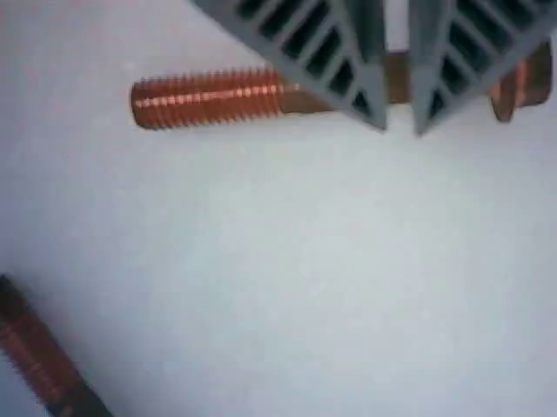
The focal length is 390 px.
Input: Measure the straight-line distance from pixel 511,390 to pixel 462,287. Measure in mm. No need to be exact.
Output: 41 mm.
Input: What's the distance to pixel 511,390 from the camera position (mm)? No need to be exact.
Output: 148 mm.
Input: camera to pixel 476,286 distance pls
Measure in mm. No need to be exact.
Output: 161 mm.
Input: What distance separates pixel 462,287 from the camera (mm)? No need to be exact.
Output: 161 mm.
